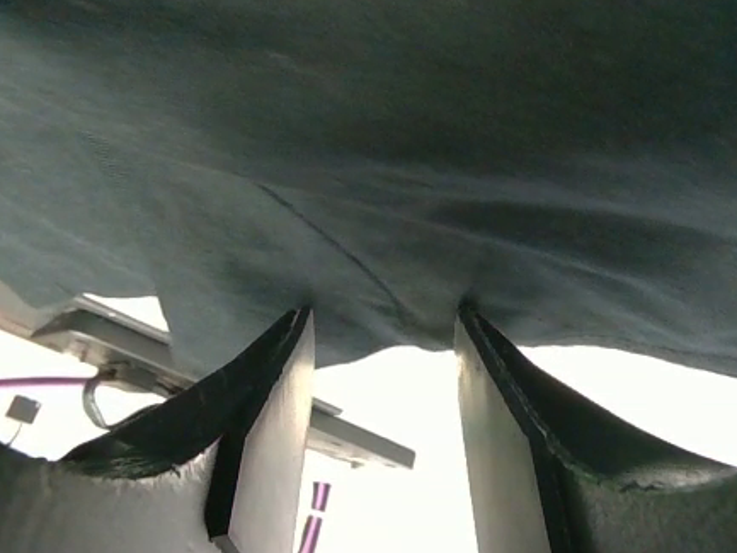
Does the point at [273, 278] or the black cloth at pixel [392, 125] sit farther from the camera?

the point at [273, 278]

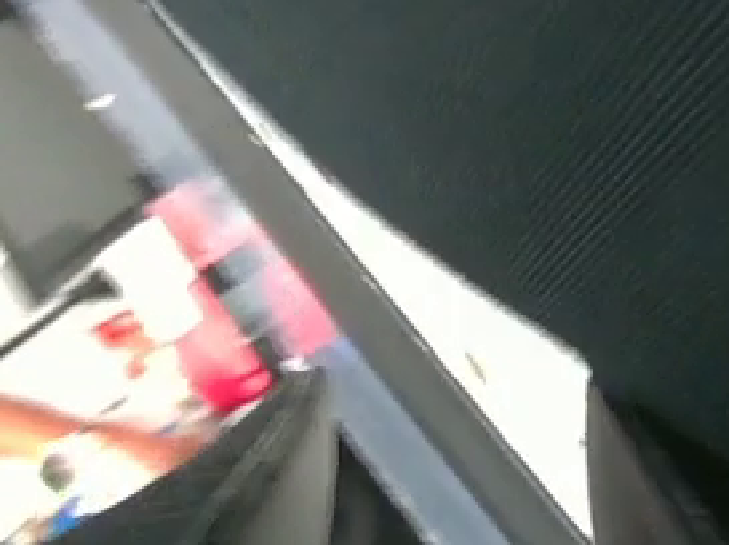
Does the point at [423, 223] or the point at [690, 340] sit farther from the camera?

the point at [423, 223]

